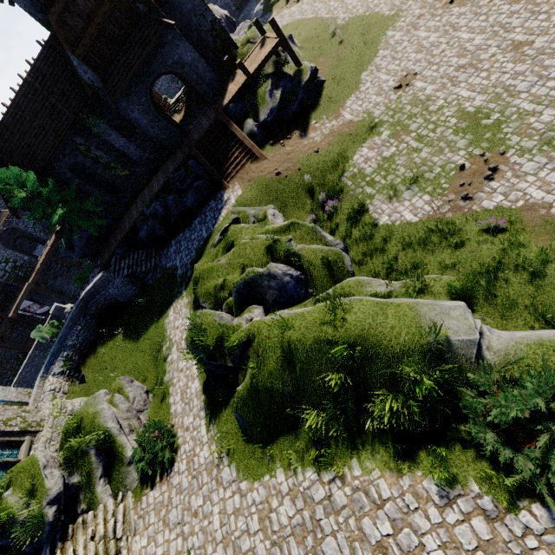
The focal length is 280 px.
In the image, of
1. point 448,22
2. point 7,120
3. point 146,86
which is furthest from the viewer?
point 7,120

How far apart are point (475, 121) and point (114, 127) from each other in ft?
78.3

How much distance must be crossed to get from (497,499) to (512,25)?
1769 centimetres

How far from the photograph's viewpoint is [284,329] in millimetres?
8031

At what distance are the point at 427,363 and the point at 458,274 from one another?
13.9 feet

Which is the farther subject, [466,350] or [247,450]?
[247,450]

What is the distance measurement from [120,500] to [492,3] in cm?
2733

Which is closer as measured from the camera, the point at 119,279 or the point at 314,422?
the point at 314,422

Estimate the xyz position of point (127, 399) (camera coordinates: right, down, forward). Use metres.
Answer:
(-7.21, 5.87, 13.38)

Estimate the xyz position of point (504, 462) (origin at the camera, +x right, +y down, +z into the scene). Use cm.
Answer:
(439, 359, 538)

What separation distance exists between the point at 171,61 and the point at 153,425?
21538 mm

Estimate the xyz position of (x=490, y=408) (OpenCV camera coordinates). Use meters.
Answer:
(4.40, 2.71, 5.73)

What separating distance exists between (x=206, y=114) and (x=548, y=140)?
64.4 ft

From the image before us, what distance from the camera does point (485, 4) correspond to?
1348cm

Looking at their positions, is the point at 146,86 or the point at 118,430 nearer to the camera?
the point at 118,430

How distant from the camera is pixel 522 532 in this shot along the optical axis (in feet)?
16.0

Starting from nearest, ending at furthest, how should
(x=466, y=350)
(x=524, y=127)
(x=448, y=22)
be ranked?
(x=466, y=350)
(x=524, y=127)
(x=448, y=22)

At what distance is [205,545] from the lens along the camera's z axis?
829 centimetres

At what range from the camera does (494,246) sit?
8859 mm

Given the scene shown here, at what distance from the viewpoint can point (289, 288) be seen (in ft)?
36.5

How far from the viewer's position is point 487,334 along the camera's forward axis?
650cm

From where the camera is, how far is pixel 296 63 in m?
18.7

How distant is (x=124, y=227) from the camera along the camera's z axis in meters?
22.2
